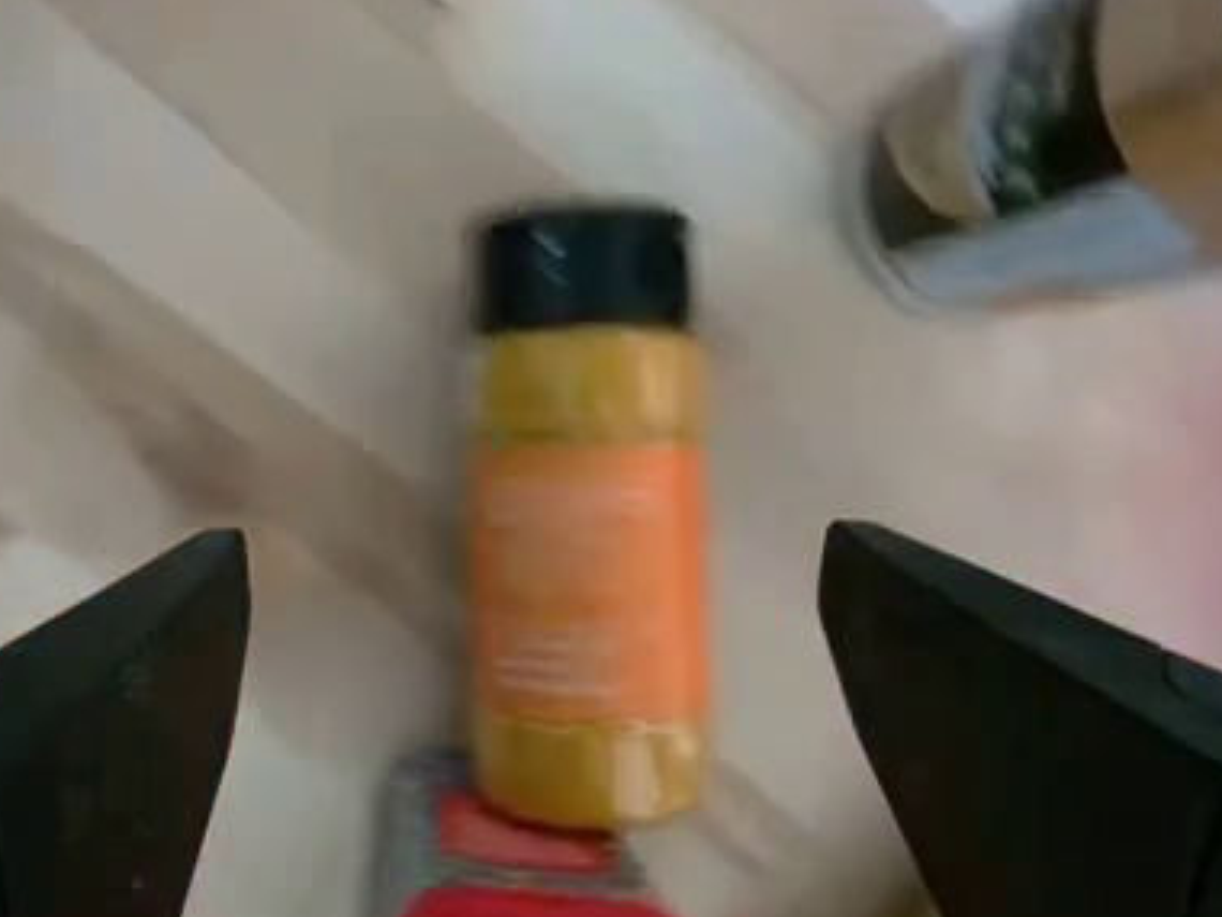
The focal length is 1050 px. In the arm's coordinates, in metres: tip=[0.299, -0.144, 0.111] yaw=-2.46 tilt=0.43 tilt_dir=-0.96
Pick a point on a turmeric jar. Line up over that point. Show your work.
Turmeric jar: pixel (583, 513)
Spot straight below the gripper: (505, 536)
Error right in the image ≈ 0.013 m
Error up in the image ≈ 0.004 m
Image right, in the arm's axes = (cos(yaw), sin(yaw)) = (cos(-2.46), sin(-2.46)) = (-0.777, -0.630)
Image up, in the arm's axes = (-sin(yaw), cos(yaw)) = (0.630, -0.777)
Move = error right × image right + error up × image up = 0.013 × (-0.777, -0.630) + 0.004 × (0.630, -0.777) = (-0.008, -0.011) m
New position = tip + move = (0.299, -0.144) + (-0.008, -0.011) = (0.291, -0.155) m
Length of the move = √((-0.008)² + (-0.011)²) = 0.014 m
Already lined up (within 0.02 m)? 0.014 < 0.02, so yes
